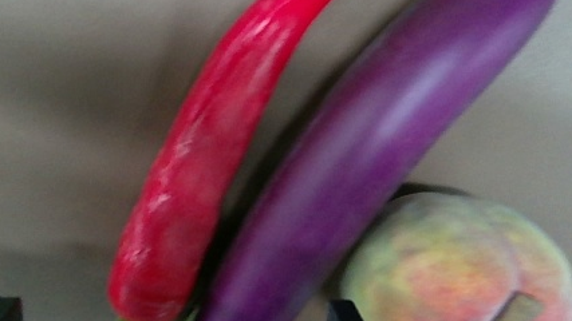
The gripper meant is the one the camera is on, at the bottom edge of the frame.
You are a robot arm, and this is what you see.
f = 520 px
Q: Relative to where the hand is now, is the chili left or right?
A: right
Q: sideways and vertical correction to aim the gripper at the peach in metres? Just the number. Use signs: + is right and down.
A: (+0.090, -0.008)
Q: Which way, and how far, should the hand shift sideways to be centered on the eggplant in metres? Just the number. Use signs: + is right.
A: +0.065
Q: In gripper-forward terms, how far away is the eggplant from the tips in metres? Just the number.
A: 0.006
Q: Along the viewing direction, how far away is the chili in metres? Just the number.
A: 0.172
